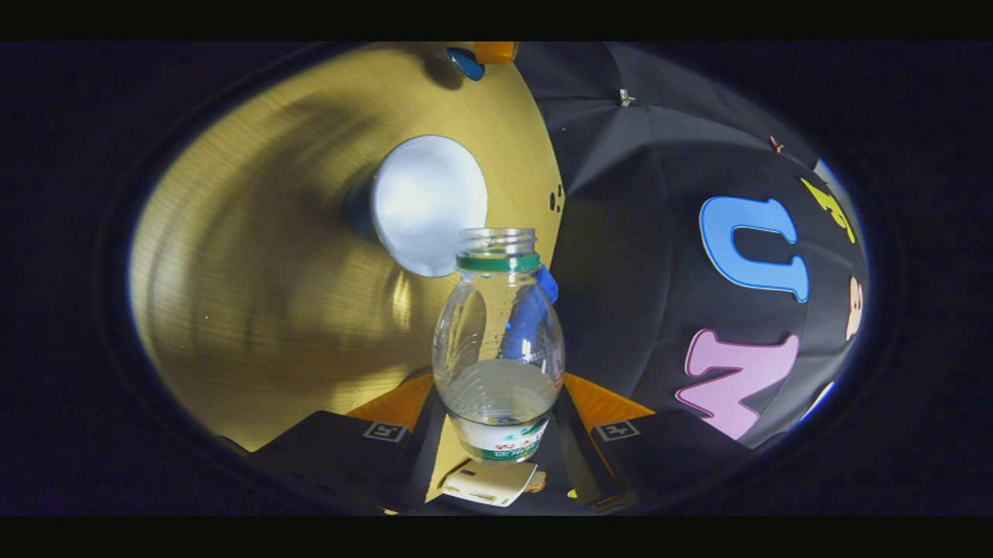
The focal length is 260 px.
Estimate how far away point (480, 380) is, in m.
0.10
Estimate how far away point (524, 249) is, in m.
0.10
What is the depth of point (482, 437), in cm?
11.0
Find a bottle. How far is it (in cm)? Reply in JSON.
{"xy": [498, 332], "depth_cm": 9.8}
